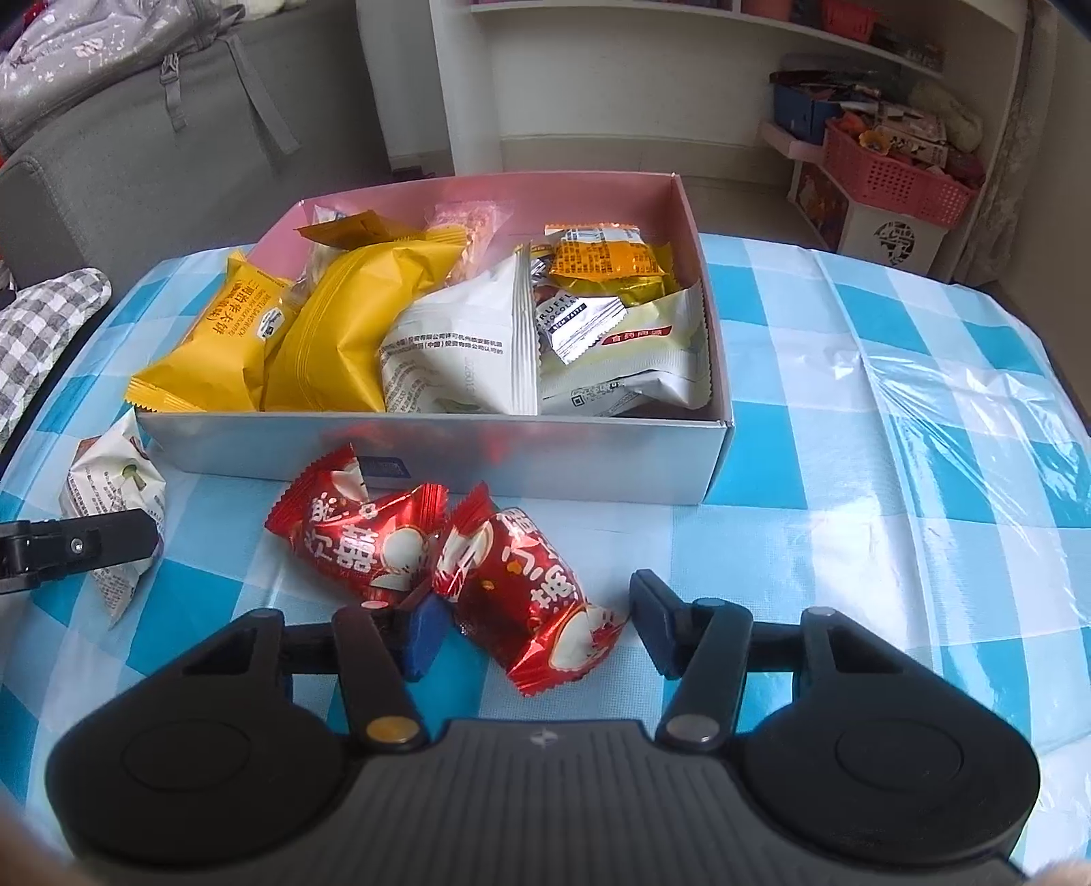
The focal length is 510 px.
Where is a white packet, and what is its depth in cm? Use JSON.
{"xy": [460, 349], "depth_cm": 16.8}
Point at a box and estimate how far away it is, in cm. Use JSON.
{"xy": [888, 238], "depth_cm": 73.4}
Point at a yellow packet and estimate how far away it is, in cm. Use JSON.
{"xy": [213, 370], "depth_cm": 18.7}
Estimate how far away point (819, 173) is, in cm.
81.0
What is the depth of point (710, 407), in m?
0.16
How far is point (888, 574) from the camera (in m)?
0.16
